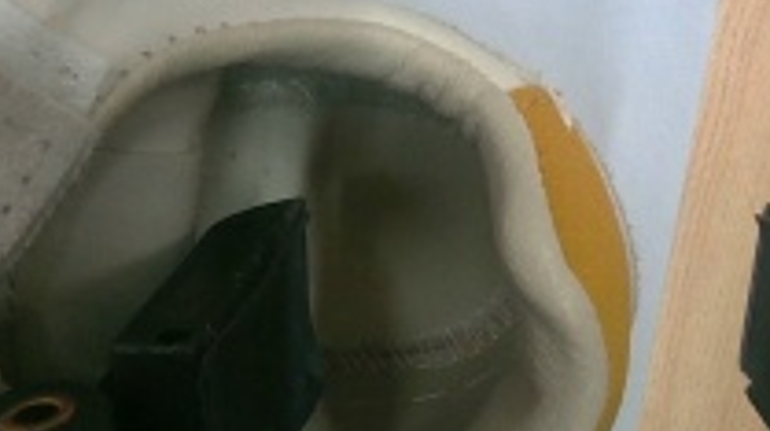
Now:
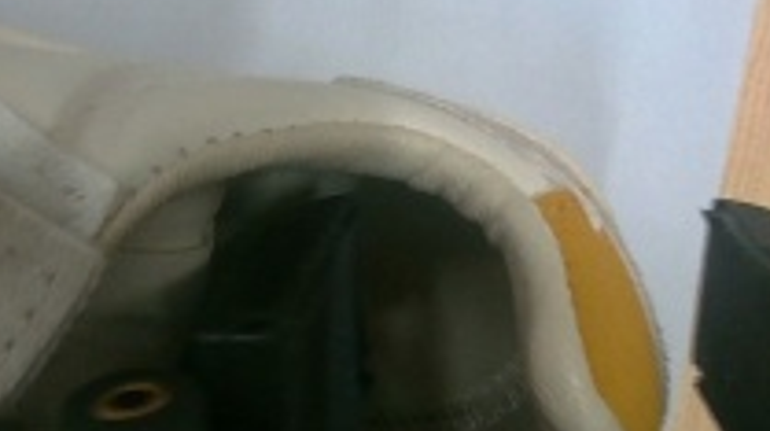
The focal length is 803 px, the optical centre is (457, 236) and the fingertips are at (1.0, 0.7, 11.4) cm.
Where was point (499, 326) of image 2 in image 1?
[479, 251]
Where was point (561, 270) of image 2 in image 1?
[532, 155]
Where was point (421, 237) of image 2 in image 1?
[401, 161]
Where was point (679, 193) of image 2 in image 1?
[660, 142]
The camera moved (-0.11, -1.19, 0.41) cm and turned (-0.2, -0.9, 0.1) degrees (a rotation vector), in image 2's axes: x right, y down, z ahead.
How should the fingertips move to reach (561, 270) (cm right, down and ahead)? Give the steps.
Same point in image 1: (532, 155)
Lens distortion: small
Without the rotation = (532, 155) rotated by (0.2, 0.9, -0.1) degrees = (545, 152)
Shift in y = 152 - 270 = -118 px
Pixels from centre = 152 - 236 = -84 px
Depth = (focal length * move down - pixels from centre * move ahead) / shift = (803 * (-1.19) - (-84) * 0.41) / (-118) = (-955.57 - (-34.44)) / (-118) = -921.13 / (-118) = 7.8 cm
Right of the camera = (x - centre x) * depth / focal length = (561 - 457) * 7.8 / 803 = 1.0 cm
Down from the camera = (y - centre y) * depth / focal length = (270 - 236) * 7.8 / 803 = 0.3 cm
Offset = (right, down, depth) - fingertips = (1.0, 0.3, 7.8) - (1.0, 0.7, 11.4) = (0.0, -0.4, -3.6) cm
Would closing now pinch that exact spot? maybe
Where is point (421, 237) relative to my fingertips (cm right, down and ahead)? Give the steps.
Same point in image 1: (401, 161)
Lens distortion: small
Without the rotation = (401, 161) rotated by (0.2, 0.9, -0.1) degrees = (414, 158)
Shift in y = 158 - 237 = -79 px
Pixels from centre = 158 - 236 = -78 px
Depth = (focal length * move down - pixels from centre * move ahead) / shift = (803 * (-1.19) - (-78) * 0.41) / (-79) = (-955.57 - (-31.98)) / (-79) = -923.59 / (-79) = 11.7 cm
Right of the camera = (x - centre x) * depth / focal length = (421 - 457) * 11.7 / 803 = -0.5 cm
Down from the camera = (y - centre y) * depth / focal length = (237 - 236) * 11.7 / 803 = 0.0 cm
Offset = (right, down, depth) - fingertips = (-0.5, 0.0, 11.7) - (1.0, 0.7, 11.4) = (-1.5, -0.7, 0.3) cm
Would closing now pinch that exact spot? maybe
